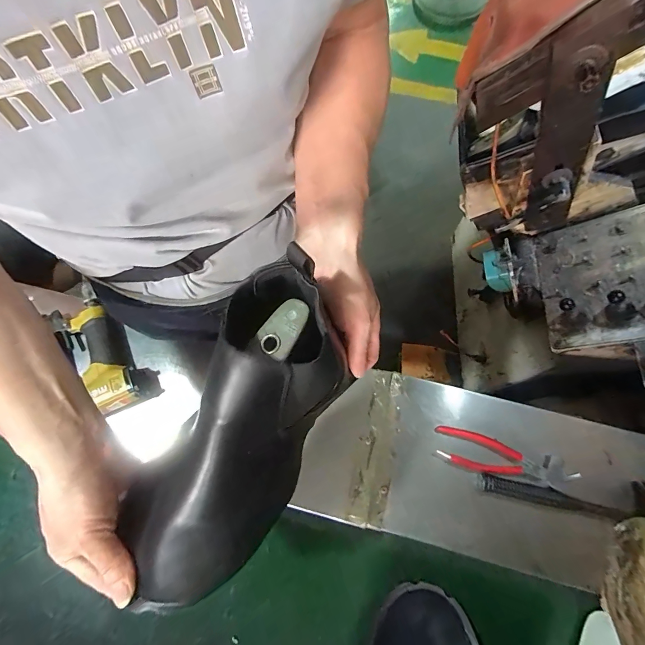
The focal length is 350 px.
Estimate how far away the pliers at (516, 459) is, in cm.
50.0
